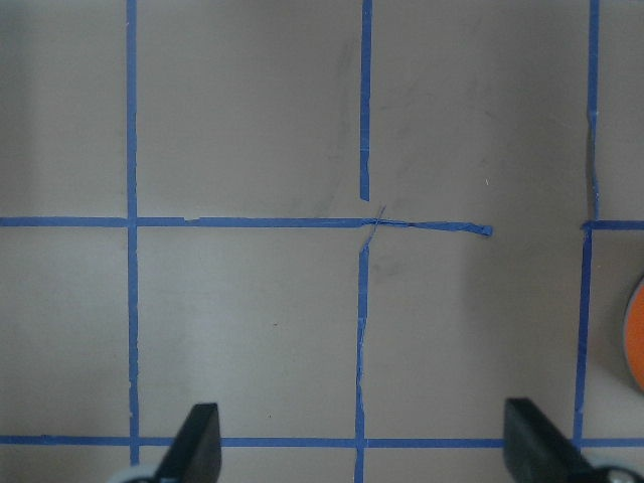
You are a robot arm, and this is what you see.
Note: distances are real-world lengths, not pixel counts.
> Now find how far the spot at (538, 158) is from the spot at (240, 35).
around 0.334 m
> The spot at (192, 342) to the spot at (186, 259), how far?
around 0.089 m
> Let me know the depth of the spot at (538, 158).
around 0.488 m
